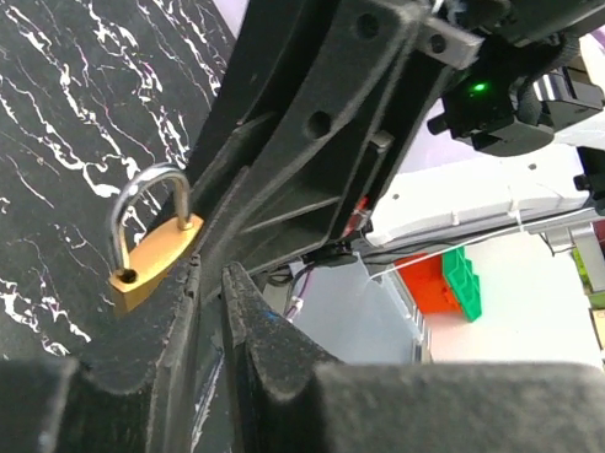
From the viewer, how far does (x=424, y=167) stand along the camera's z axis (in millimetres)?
854

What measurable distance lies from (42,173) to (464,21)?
0.323 meters

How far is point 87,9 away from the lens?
18.91 inches

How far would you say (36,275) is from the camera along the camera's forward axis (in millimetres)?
365

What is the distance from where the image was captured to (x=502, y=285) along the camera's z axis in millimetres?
3151

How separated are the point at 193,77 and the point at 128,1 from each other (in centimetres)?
11.6

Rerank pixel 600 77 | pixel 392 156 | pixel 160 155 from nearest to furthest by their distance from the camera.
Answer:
pixel 392 156, pixel 600 77, pixel 160 155

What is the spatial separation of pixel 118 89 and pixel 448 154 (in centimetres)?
51.9

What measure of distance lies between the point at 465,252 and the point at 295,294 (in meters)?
2.881

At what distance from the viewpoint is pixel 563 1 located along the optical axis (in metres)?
0.212

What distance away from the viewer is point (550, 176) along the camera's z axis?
0.505 metres

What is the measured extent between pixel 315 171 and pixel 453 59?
2.33 inches

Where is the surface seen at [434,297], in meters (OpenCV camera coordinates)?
(0.701, 0.384, 3.055)

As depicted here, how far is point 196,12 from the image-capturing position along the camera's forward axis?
0.659m

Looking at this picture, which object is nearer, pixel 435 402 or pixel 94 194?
pixel 435 402

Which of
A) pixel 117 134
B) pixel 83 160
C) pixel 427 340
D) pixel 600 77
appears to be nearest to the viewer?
pixel 600 77

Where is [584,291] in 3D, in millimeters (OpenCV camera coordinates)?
(1390, 321, 2915)

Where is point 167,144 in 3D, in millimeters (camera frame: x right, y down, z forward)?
(-141, -86, 541)

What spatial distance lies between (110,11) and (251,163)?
420mm

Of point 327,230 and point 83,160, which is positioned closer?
point 327,230

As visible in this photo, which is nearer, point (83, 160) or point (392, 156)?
point (392, 156)

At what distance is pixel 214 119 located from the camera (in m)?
0.181

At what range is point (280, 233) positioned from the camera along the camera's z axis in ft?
0.688
